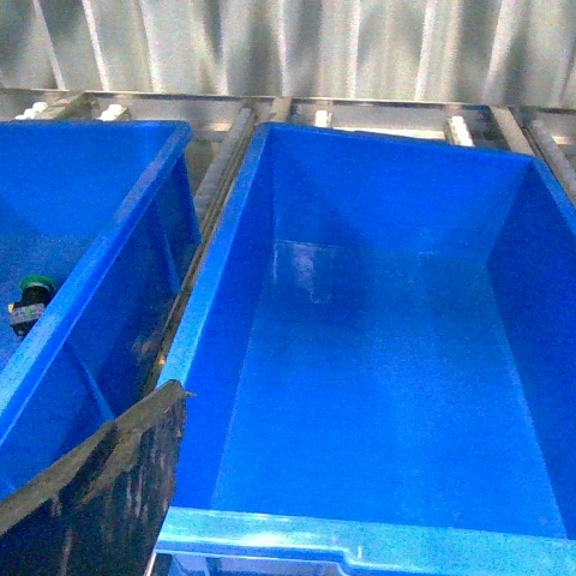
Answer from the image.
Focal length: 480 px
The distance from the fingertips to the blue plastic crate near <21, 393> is 25.8 cm.
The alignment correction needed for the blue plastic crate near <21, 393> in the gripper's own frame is 18.9 cm to the left and 11.7 cm down.
